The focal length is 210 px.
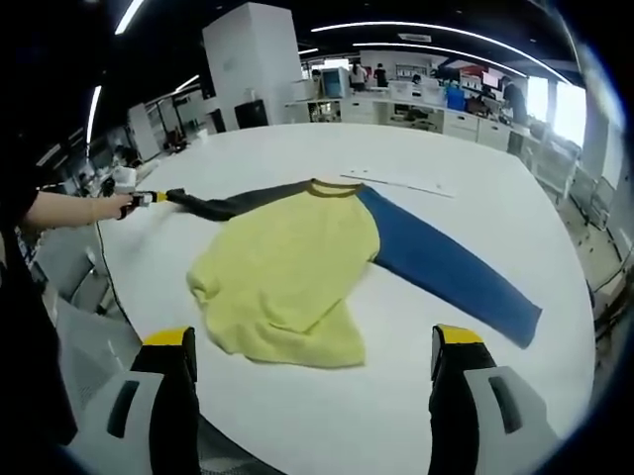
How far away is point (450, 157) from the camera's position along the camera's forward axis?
1.853 feet

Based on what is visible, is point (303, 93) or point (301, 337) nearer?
point (301, 337)

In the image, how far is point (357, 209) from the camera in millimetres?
400

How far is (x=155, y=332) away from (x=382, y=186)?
55.6 centimetres

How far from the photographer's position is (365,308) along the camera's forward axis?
25.7 cm

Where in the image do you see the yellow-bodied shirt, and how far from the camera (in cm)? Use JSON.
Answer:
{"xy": [292, 272], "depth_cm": 31.2}

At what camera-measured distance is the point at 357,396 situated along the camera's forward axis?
0.572ft

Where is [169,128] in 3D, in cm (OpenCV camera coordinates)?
(-407.2, -314.3, 431.9)

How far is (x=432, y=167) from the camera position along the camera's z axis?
51.8 cm

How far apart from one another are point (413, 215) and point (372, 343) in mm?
263

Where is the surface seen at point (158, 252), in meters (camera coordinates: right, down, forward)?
(-0.371, 0.035, 0.406)

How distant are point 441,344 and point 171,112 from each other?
6.774 meters

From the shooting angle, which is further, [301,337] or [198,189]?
[198,189]

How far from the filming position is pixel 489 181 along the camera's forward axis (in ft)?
1.436

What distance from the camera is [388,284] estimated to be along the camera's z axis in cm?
27.7

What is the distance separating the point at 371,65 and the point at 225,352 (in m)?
6.881

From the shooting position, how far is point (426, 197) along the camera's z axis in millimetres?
414

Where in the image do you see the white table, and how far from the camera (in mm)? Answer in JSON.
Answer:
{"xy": [475, 198], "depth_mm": 388}

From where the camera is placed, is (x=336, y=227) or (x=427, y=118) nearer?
(x=336, y=227)

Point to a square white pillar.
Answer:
(256, 60)
